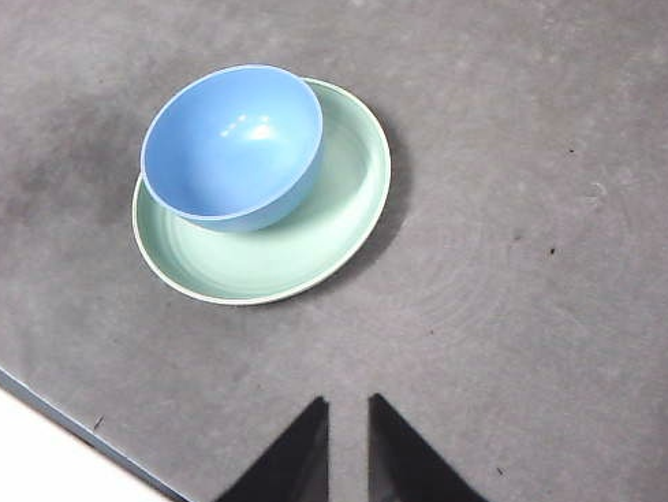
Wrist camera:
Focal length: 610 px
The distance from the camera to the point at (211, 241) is 46.9 centimetres.
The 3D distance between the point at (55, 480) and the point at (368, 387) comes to 21.7 centimetres.
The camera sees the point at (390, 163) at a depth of 44.2 centimetres.
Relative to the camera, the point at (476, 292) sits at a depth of 40.6 centimetres.
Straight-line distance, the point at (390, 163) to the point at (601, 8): 22.2 centimetres.
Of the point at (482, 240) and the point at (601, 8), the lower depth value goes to the point at (482, 240).
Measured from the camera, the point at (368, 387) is 39.2 centimetres away.
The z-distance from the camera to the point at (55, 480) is 41.0 centimetres.
